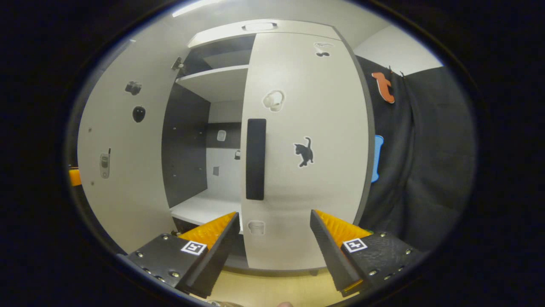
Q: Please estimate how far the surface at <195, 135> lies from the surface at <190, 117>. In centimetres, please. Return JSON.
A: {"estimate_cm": 8.6}
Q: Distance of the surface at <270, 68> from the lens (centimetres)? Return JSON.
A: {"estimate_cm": 22.8}
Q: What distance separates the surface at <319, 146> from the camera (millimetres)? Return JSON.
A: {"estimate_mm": 232}
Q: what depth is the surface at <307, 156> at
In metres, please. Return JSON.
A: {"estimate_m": 0.235}
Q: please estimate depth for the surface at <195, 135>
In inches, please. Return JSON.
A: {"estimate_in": 18.7}
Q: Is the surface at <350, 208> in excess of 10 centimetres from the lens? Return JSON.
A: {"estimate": true}
